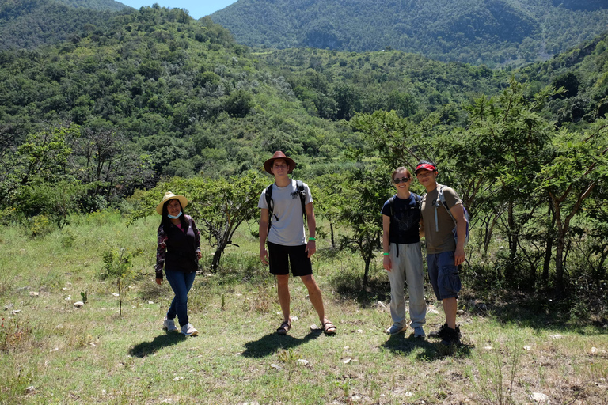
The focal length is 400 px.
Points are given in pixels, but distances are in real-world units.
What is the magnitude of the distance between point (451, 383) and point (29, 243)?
10.9 metres

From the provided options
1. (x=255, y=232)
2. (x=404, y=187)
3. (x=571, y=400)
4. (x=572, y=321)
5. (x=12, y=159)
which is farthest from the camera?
(x=12, y=159)

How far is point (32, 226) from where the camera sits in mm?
11922

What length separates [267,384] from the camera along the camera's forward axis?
3379 millimetres

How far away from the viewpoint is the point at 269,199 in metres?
4.37

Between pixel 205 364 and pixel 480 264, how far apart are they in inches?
209

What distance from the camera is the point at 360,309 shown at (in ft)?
19.0

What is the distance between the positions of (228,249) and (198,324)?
5.79 metres

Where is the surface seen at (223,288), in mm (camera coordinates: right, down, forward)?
(-1427, 1525, 7184)

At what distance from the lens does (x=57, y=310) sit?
577 cm

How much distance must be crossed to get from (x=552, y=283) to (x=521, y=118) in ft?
8.20

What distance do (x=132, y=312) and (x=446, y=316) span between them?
4292 mm

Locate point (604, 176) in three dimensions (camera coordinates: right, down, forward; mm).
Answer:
(3516, -301, 4734)

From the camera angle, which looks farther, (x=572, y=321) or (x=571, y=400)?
(x=572, y=321)

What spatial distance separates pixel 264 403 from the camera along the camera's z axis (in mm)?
3064

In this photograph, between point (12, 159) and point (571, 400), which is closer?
point (571, 400)

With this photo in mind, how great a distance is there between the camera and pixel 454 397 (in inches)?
119

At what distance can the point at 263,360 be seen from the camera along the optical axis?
12.6ft

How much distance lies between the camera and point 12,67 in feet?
213

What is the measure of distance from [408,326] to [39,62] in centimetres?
8369

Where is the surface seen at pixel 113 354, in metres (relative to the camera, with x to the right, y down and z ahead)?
(-1.92, 1.54, 4.08)

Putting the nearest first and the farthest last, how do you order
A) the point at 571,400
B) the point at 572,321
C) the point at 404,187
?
the point at 571,400
the point at 404,187
the point at 572,321
